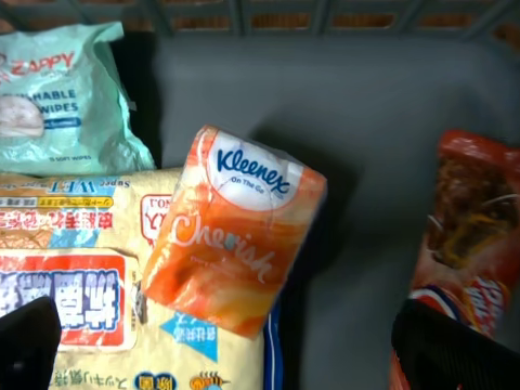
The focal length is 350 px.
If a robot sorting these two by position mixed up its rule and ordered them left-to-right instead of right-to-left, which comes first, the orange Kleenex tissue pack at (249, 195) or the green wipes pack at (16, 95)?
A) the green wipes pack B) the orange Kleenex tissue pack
A
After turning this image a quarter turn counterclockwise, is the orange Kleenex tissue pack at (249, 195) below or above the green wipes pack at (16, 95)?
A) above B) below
A
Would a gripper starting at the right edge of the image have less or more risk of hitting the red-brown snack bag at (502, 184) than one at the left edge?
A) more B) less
A
